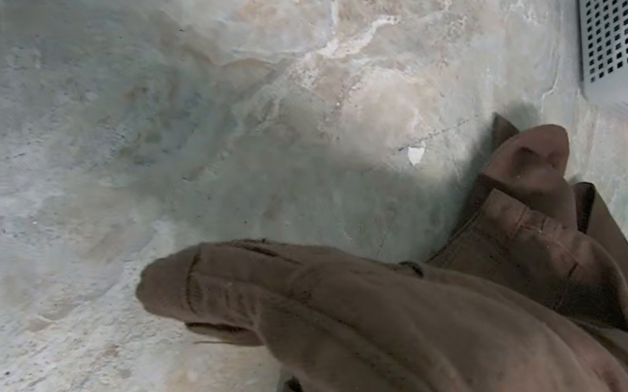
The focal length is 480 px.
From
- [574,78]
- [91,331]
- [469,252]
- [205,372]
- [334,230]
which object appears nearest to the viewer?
[91,331]

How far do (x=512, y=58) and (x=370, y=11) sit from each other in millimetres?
189

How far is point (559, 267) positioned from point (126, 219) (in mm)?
299

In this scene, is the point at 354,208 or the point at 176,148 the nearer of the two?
the point at 176,148

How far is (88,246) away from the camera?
0.952 feet

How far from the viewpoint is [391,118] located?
40.3 cm

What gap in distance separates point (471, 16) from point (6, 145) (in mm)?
389

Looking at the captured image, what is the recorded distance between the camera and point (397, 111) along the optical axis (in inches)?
16.03

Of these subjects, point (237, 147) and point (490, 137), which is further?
point (490, 137)

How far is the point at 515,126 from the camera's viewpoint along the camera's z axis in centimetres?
48.3

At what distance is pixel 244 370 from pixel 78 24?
0.205 m

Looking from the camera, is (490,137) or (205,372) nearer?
(205,372)

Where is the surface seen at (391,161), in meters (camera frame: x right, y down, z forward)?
(0.065, -0.026, 0.396)

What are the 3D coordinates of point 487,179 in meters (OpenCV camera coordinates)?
(0.158, -0.014, 0.421)

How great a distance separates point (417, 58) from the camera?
16.88 inches

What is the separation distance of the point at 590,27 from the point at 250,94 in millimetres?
451

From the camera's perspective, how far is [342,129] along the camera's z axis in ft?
1.242

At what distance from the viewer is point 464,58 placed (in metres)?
0.460

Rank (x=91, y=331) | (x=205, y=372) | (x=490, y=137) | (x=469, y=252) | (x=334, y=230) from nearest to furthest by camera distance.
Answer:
(x=91, y=331) → (x=205, y=372) → (x=334, y=230) → (x=469, y=252) → (x=490, y=137)

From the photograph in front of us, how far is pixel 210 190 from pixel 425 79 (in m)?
0.214

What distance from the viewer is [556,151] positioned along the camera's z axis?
445 millimetres

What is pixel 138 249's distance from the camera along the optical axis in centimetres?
30.0

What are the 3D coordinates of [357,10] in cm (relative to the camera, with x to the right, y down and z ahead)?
(3.9, -14.0, 40.4)
